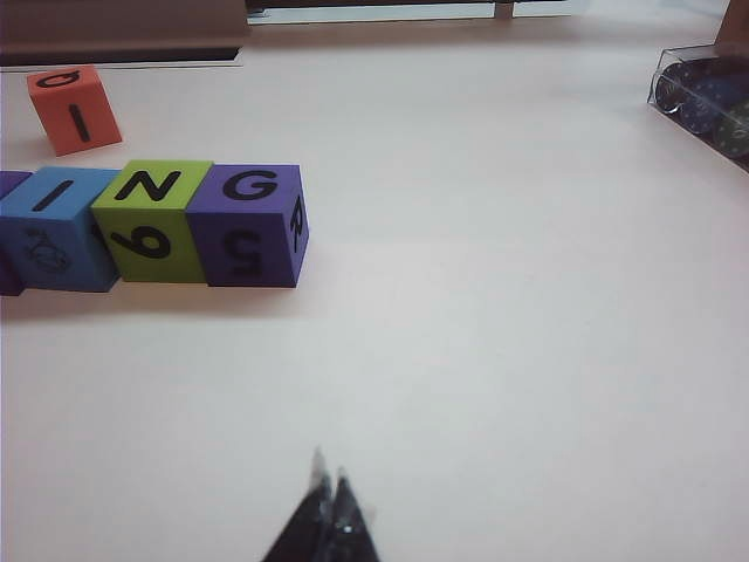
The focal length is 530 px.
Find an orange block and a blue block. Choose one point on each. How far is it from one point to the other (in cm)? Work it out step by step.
Orange block: pixel (68, 96), depth ≈ 41.1 cm
Blue block: pixel (55, 248), depth ≈ 28.3 cm
Offset across the image ≈ 14.2 cm
Depth offset = 41.1 − 28.3 = 12.8 cm
Distance = √(offset across the image² + depth offset²) = √(14.2² + 12.8²) = 19.1 cm
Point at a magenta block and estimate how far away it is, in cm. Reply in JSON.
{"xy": [246, 210], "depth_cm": 27.0}
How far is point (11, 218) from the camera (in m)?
0.272
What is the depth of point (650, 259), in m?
0.312
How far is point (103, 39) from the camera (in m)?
0.662
